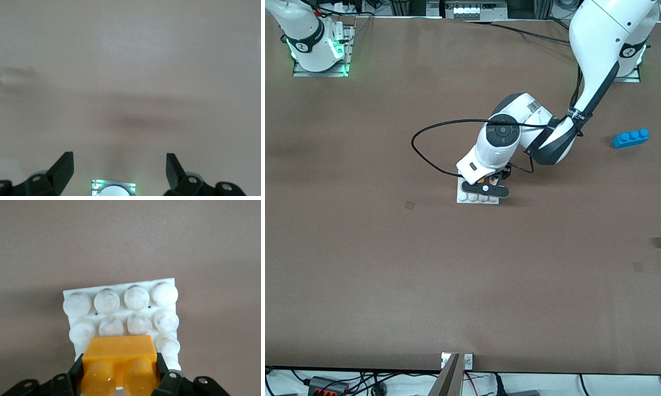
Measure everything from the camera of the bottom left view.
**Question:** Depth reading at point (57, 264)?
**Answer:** 6.8 inches

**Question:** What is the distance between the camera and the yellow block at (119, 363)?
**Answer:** 5.0 inches

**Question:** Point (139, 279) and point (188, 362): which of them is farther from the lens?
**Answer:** point (188, 362)

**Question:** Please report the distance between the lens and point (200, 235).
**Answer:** 7.2 inches

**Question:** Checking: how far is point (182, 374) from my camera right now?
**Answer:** 7.4 inches

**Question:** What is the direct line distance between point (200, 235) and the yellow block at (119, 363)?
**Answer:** 6.5 inches

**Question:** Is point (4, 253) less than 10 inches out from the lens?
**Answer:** yes

